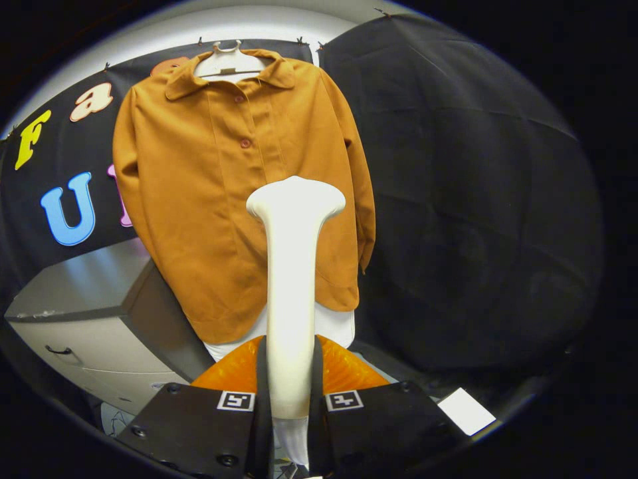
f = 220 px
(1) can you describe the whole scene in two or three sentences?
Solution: a collared mustard-brown shirt hangs in front of black fabric, with a gripper holding a white t-shaped tool up near it. colorful letters are stuck on the dark backdrop at the left, above a cabinet with a drawer. a small white square sits at the lower right.
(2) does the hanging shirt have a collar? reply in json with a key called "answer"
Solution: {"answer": "yes"}
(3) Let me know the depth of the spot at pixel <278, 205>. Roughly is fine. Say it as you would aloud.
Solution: fifteen centimetres
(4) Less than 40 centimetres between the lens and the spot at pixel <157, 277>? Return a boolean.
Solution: true
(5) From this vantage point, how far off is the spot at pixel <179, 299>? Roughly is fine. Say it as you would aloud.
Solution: thirty-two centimetres
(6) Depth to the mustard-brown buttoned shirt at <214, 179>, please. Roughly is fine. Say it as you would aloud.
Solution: thirty-one centimetres
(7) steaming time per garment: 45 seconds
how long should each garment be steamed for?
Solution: 45 seconds
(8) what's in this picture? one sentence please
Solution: a gripper is holding a white t-shaped tool in front of a mustard-brown shirt on a hanger.
